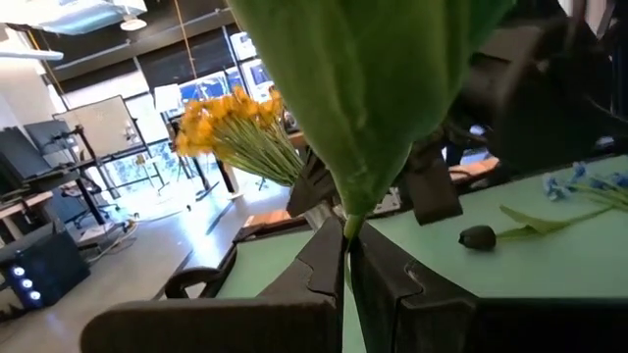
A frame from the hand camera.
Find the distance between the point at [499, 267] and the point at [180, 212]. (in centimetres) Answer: It's about 395.8 cm.
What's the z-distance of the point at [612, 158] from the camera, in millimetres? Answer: Maybe 525 mm.
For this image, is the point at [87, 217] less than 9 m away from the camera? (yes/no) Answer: Yes.
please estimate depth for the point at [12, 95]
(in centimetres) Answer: Close to 389.0 cm.
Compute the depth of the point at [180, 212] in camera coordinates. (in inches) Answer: It's roughly 151.8 in from the lens.
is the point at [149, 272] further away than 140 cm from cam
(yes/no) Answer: Yes.
